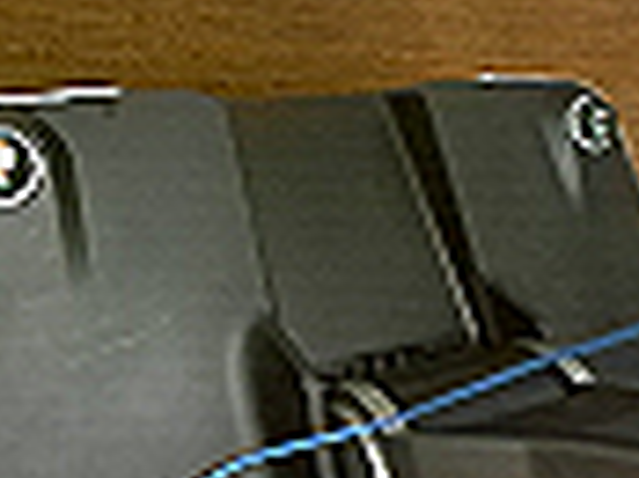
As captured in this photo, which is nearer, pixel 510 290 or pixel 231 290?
pixel 231 290

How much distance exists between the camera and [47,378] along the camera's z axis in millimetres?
407

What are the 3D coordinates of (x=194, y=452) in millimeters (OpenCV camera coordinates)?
(-81, 137, 424)

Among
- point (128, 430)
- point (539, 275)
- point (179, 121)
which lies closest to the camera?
point (128, 430)

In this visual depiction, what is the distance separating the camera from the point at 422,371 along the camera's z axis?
0.441 metres

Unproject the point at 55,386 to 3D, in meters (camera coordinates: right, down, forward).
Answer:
(-0.167, 0.093, 0.407)

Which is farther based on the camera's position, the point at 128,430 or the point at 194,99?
the point at 194,99

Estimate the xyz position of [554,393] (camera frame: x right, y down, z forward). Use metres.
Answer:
(0.142, 0.094, 0.421)

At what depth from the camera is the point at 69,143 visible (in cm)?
45.2

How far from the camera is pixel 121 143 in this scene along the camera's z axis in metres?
0.468

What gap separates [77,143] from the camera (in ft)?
1.489

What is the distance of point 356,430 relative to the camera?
1.230 feet

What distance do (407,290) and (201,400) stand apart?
209mm

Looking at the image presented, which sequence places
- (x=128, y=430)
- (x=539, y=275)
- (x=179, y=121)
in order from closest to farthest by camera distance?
1. (x=128, y=430)
2. (x=179, y=121)
3. (x=539, y=275)

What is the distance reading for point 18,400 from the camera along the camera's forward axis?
15.65 inches

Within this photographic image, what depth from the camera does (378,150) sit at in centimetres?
61.3

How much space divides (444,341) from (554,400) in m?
0.165

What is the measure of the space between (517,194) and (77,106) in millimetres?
381

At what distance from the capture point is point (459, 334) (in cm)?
56.9

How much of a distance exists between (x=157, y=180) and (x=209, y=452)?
19.1 cm

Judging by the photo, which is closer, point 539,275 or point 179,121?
point 179,121

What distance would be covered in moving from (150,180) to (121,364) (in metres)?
0.132

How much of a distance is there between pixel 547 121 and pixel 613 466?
44.1 cm
